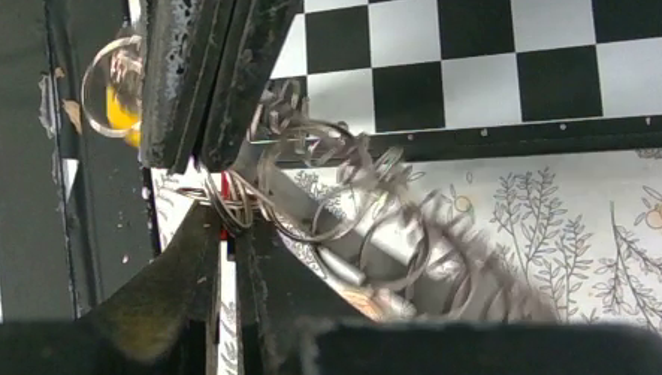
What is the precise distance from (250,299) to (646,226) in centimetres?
29.3

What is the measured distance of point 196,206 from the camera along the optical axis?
0.132 meters

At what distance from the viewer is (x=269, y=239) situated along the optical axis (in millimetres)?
112

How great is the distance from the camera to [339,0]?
35.3 centimetres

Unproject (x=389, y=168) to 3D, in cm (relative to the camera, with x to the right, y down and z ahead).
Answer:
(2.9, -1.1, 34.6)

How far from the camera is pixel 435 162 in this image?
0.340m

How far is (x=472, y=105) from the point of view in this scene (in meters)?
0.334

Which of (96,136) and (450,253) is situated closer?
(450,253)

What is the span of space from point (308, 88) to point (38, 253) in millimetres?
212

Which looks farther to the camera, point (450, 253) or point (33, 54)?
point (33, 54)

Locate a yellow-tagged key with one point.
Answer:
(118,105)

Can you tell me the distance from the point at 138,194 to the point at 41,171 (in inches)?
2.99

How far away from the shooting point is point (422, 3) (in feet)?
1.124

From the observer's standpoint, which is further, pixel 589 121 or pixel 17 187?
pixel 17 187

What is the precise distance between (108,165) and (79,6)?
0.113m

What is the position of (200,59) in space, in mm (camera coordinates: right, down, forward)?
(-19, -19, 92)

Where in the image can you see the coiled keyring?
[356, 214]

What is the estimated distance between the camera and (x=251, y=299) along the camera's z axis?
0.090 metres

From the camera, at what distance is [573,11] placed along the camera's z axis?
0.326 meters
